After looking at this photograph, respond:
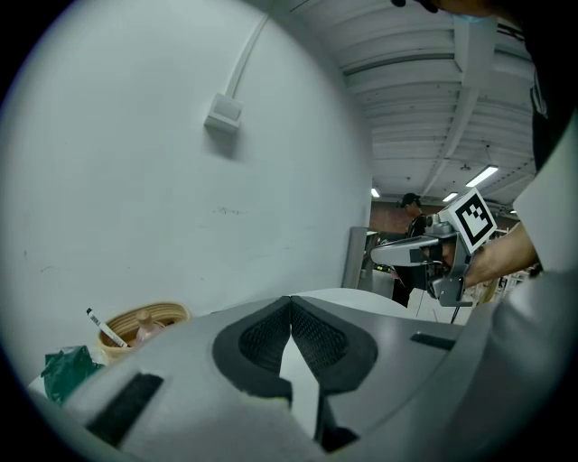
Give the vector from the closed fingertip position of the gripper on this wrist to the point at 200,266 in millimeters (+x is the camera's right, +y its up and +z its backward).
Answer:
(-246, -46, -216)

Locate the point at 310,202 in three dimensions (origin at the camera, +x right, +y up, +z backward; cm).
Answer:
(10.3, 13.5, -65.5)

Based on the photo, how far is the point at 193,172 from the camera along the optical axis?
28.3 cm

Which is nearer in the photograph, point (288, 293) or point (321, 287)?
point (288, 293)

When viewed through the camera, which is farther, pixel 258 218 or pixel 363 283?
pixel 363 283

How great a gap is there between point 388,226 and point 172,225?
17.461 ft

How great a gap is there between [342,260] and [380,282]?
0.75 metres

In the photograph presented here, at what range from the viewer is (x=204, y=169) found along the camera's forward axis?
0.987ft

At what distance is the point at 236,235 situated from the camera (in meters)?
0.40

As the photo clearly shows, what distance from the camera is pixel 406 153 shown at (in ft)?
6.33

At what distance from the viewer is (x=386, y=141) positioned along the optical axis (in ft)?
5.96

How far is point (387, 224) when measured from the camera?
13.464ft

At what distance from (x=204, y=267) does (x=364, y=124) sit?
2068 millimetres

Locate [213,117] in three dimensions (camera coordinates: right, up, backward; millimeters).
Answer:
(-185, 276, -253)

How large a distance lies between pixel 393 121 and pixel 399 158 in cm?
112.7

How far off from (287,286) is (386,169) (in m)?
3.58

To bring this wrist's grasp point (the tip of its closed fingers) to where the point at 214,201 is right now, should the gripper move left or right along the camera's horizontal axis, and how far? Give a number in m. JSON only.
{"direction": "left", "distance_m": 0.208}

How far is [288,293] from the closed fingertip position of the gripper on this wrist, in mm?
569

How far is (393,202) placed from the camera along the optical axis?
3.96 metres

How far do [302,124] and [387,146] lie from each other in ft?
8.08

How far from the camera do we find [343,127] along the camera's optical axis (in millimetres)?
868

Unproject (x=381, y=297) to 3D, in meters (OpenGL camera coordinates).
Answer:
(0.430, -0.314, -0.527)

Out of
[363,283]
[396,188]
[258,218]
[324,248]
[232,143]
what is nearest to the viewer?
[232,143]

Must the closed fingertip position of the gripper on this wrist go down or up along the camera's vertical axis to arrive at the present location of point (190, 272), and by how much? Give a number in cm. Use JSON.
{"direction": "down", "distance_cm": 6.0}

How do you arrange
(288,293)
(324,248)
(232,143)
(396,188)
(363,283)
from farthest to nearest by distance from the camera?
(396,188) > (363,283) > (324,248) > (288,293) > (232,143)

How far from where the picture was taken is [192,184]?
287 millimetres

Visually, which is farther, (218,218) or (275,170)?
(275,170)
